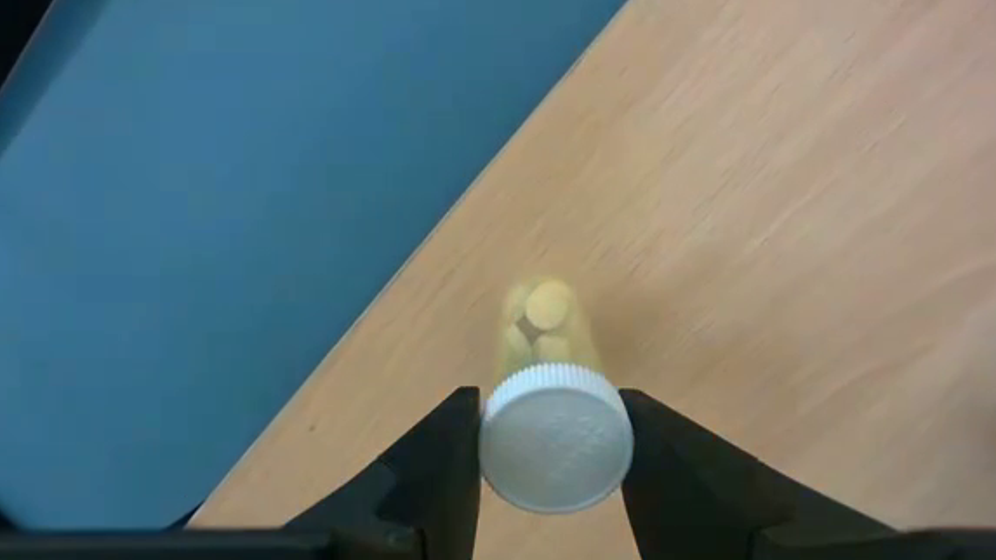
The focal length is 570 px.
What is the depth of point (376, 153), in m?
0.20
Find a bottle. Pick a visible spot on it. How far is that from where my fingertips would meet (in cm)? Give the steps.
Where the fingertips would meet: pixel (551, 413), depth ~ 11.0 cm
Bottle: pixel (557, 430), depth ~ 9.5 cm
Forward = object depth - fingertip depth = 9.5 - 11.0 = -1.5 cm
Right of the fingertips ~ 0.0 cm
Down from the fingertips ~ 0.0 cm
Total distance = sqrt(forward**2 + right**2 + down**2) = sqrt((-1.5)**2 + 0.0**2 + 0.0**2) = 1.5 cm
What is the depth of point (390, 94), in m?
0.20
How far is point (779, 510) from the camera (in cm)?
6.1
